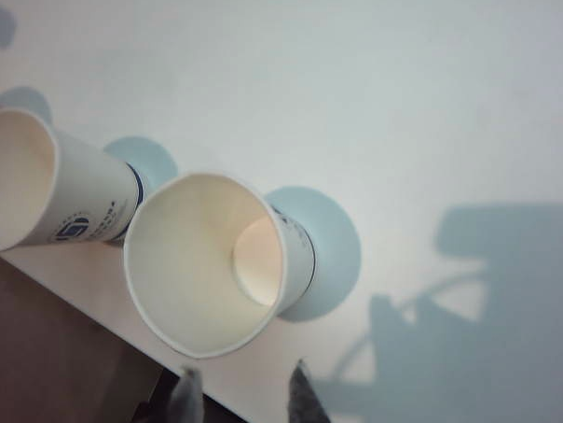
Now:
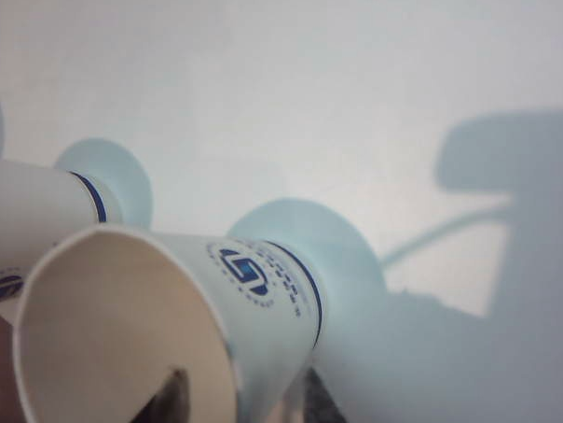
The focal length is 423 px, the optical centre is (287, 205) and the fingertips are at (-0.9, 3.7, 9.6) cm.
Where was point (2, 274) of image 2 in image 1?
[78, 215]
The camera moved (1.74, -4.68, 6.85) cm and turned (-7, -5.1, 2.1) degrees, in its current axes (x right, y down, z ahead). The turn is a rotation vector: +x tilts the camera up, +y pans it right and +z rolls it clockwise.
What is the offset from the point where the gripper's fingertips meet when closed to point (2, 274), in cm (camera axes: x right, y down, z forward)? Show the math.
Same point in image 1: (78, 215)
Lens distortion: small
With the camera's turn undone = (78, 215) rotated by (7, 5.1, -2.1) degrees = (122, 171)
Parallax in x = 122 - 2 = 120 px
Pixels from centre = 122 - 287 = -165 px
Depth = (focal length * move right - pixels from centre * move ahead) / parallax = (423 * 1.74 - (-165) * 6.85) / 120 = (736.02 - (-1130.25)) / 120 = 1866.27 / 120 = 15.6 cm
Right of the camera = (x - centre x) * depth / focal length = (2 - 287) * 15.6 / 423 = -10.5 cm
Down from the camera = (y - centre y) * depth / focal length = (274 - 205) * 15.6 / 423 = 2.5 cm
From the fingertips = (right, down, depth) - fingertips = (-10.5, 2.5, 15.6) - (-0.9, 3.7, 9.6) = (-9.6, -1.2, 6.0) cm
If I closed now, would that point be between the fingertips? no
